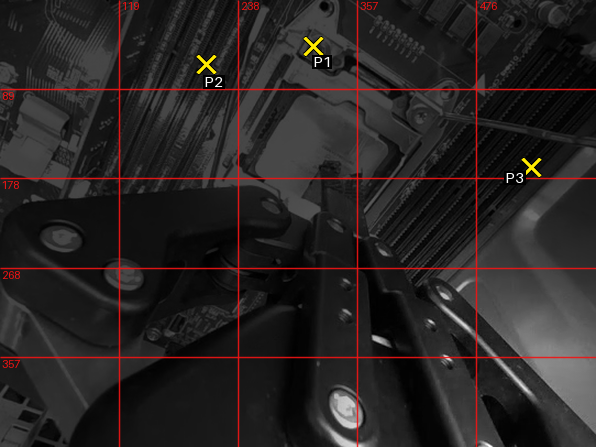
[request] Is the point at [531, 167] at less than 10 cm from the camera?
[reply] No.
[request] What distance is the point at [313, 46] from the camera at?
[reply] I'd estimate 15.6 cm.
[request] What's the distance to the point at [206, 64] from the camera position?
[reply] Roughly 16.2 cm.
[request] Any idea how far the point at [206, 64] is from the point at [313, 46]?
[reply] The distance is about 4.0 cm.
